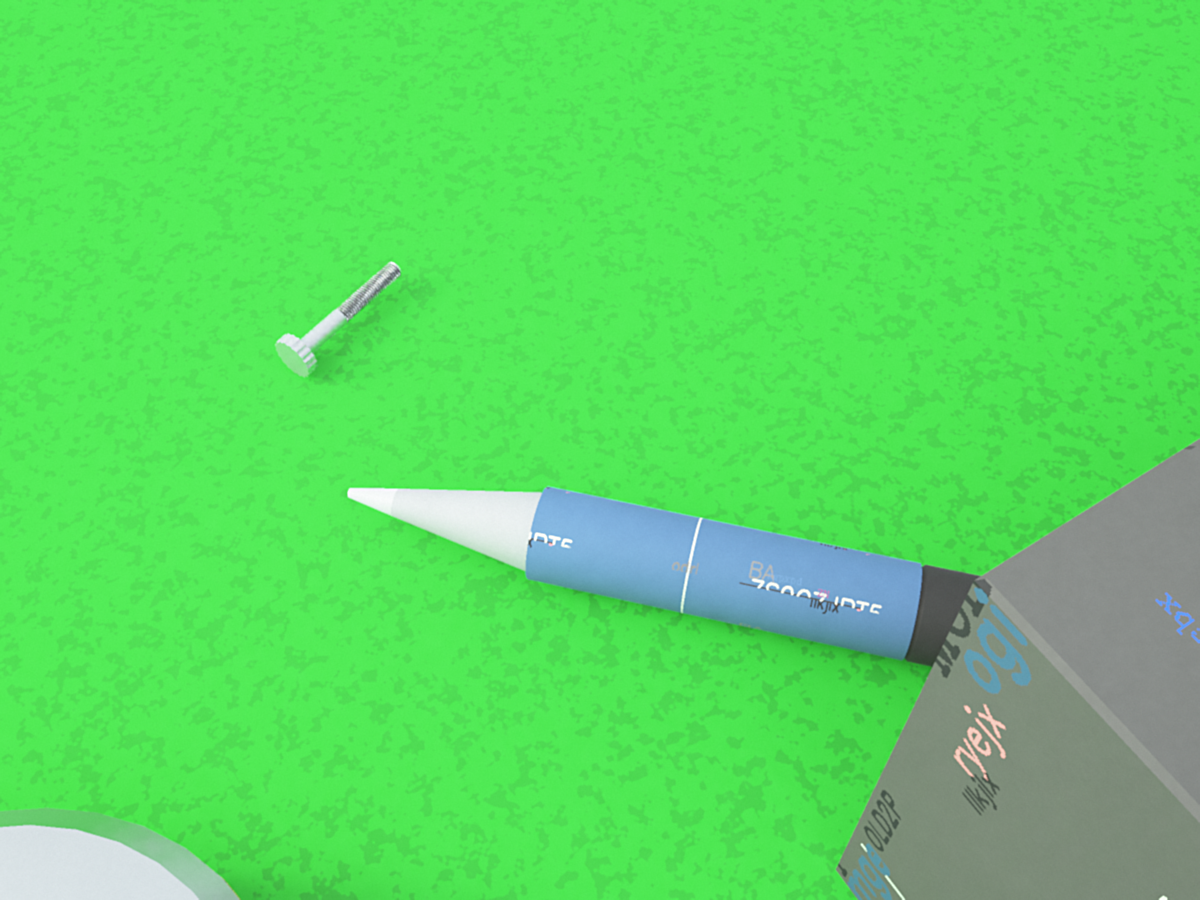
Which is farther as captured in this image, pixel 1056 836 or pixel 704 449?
pixel 704 449

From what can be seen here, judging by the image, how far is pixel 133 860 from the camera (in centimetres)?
17.9

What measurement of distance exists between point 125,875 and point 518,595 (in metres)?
0.088

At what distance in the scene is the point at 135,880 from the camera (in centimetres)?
17.7

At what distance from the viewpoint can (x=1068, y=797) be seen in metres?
0.138

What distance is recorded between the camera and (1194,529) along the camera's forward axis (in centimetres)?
13.7

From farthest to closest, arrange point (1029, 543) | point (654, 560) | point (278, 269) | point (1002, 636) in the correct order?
point (278, 269), point (1029, 543), point (654, 560), point (1002, 636)

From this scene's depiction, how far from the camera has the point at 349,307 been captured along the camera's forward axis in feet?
0.908

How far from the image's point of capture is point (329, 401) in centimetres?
27.0

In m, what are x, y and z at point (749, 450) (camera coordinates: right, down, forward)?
(0.031, 0.000, 0.263)

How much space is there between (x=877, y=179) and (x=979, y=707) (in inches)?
7.50

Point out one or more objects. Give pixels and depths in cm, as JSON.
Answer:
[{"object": "bolt", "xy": [332, 323], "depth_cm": 27.4}]

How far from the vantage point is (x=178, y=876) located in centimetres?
17.8

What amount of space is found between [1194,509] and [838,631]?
3.69 inches

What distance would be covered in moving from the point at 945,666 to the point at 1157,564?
2.6 cm

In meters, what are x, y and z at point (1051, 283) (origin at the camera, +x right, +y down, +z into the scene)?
(0.102, -0.038, 0.290)

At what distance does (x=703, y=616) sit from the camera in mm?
234

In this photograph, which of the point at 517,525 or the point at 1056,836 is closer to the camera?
the point at 1056,836
